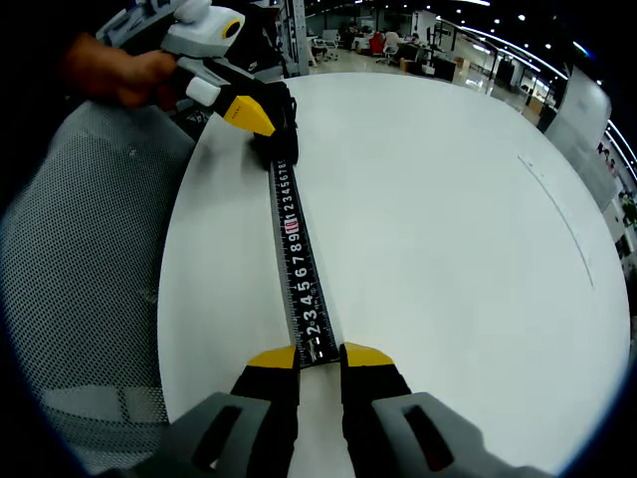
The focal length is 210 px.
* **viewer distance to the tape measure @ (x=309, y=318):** 12.6 centimeters
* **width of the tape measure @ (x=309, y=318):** 2.5 centimeters
